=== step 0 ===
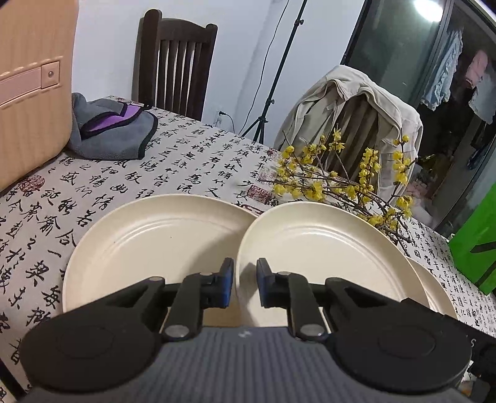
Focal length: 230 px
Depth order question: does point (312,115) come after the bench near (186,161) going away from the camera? yes
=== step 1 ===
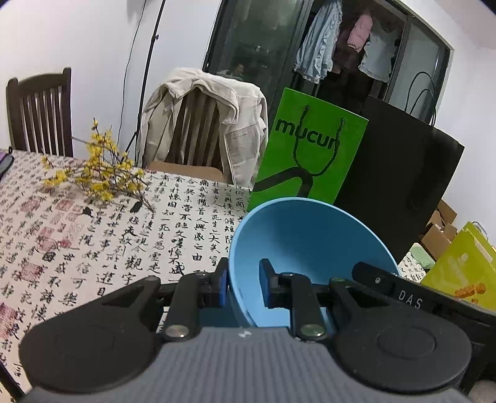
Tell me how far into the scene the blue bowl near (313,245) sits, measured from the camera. 21 cm
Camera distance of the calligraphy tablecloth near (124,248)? 33 cm
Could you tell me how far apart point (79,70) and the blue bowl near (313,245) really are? 137 cm
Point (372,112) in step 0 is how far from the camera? 87 cm
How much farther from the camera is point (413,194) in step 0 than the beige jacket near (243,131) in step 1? 155 cm
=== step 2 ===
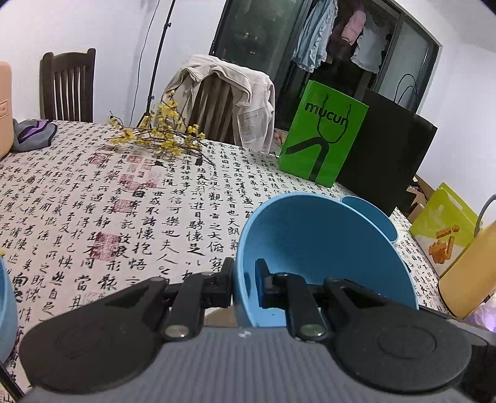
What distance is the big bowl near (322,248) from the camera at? 20 cm
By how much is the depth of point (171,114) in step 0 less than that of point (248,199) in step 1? 11 cm
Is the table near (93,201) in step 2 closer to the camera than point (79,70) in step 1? yes
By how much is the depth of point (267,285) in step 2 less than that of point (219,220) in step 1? 36 cm
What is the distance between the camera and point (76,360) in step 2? 4 cm
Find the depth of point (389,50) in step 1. 197 cm
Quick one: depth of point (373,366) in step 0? 4 cm
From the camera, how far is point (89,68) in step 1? 93 cm
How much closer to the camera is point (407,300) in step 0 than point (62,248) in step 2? 7 cm
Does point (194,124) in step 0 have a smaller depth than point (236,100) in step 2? yes
